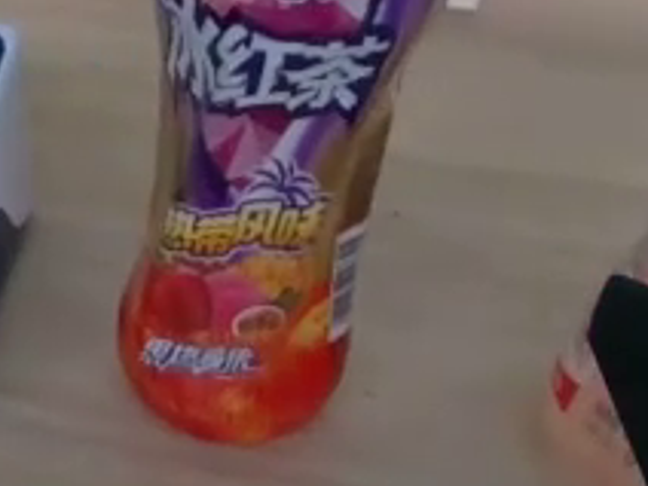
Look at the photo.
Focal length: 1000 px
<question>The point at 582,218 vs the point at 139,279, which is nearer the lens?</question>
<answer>the point at 139,279</answer>
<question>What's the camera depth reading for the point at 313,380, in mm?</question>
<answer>272 mm</answer>
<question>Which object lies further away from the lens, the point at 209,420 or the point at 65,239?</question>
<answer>the point at 65,239</answer>
